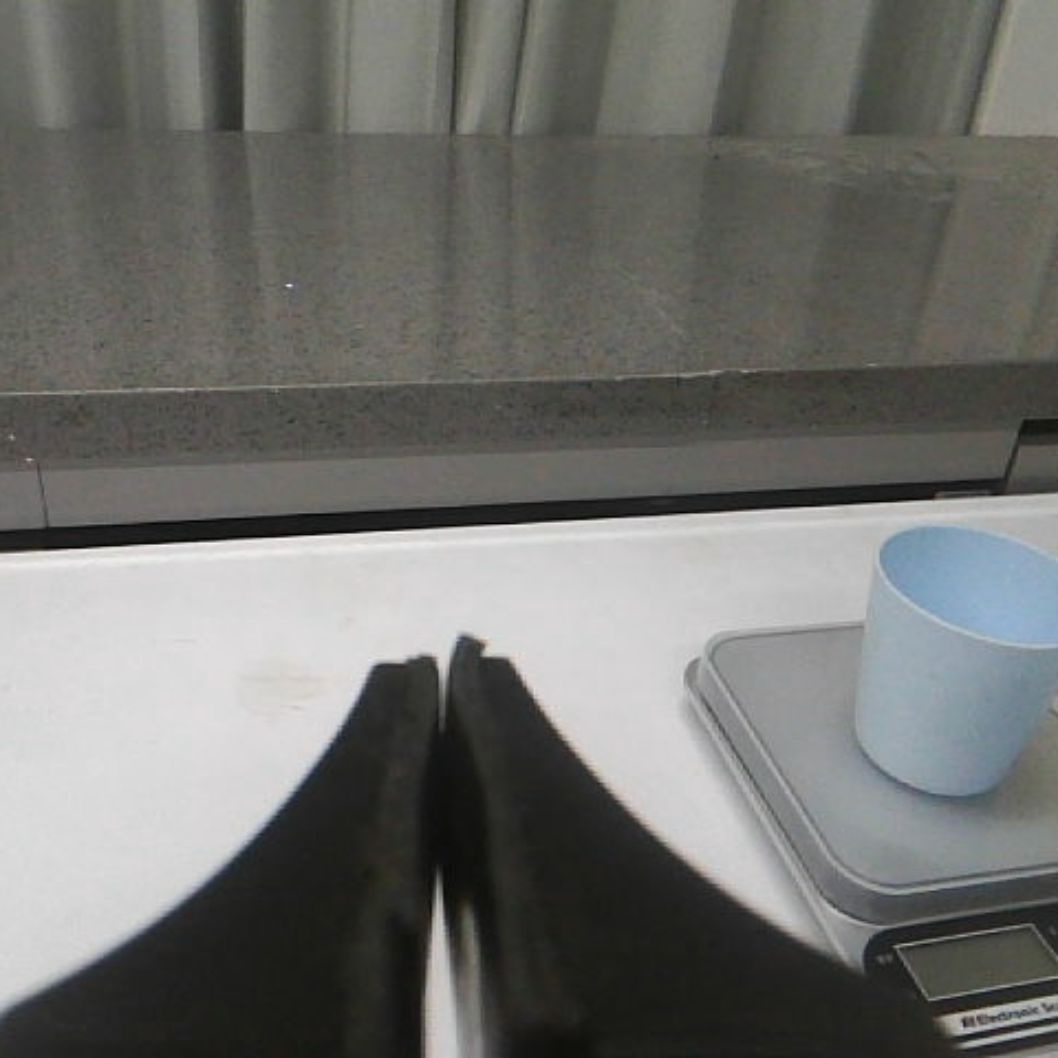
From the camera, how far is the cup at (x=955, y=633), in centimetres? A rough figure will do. About 38cm.
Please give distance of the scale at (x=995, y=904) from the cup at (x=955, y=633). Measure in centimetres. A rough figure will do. Around 10cm.
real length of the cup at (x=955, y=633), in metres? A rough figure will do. 0.10m or so.
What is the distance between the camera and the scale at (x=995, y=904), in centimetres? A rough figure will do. Somewhere near 39cm.
